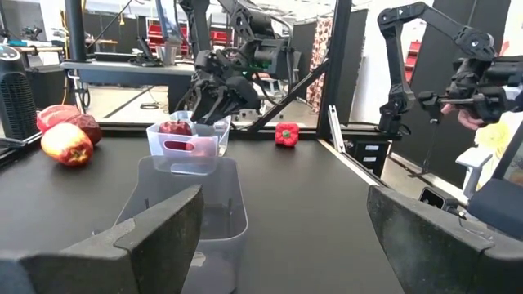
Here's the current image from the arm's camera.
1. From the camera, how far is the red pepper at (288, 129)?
724 millimeters
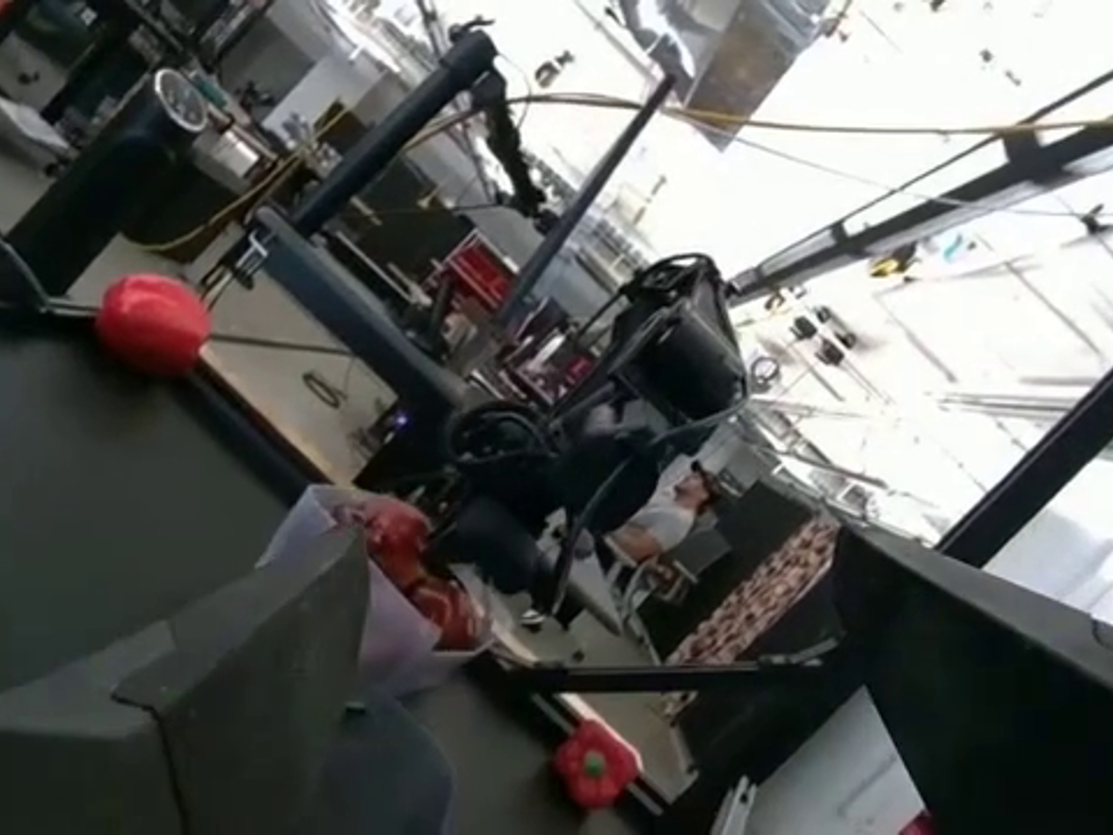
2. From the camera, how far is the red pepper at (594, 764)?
667 millimeters
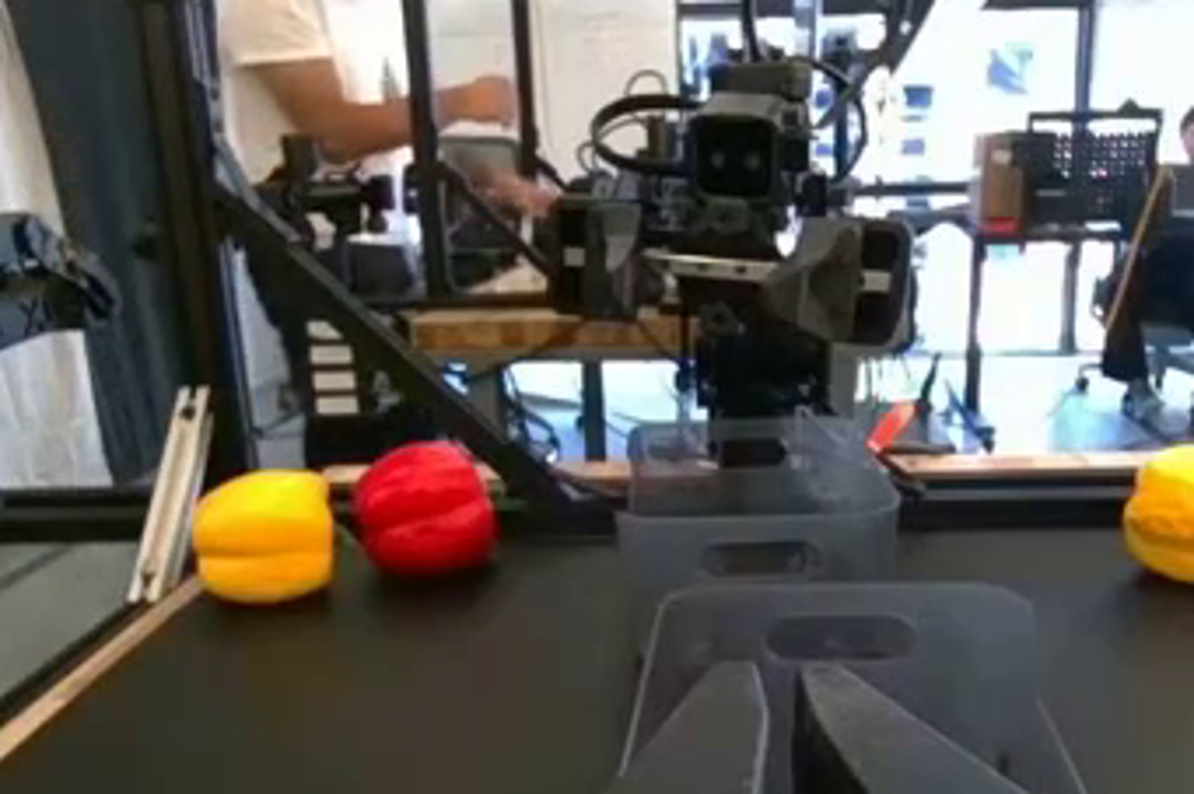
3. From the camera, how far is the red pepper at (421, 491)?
712 millimeters
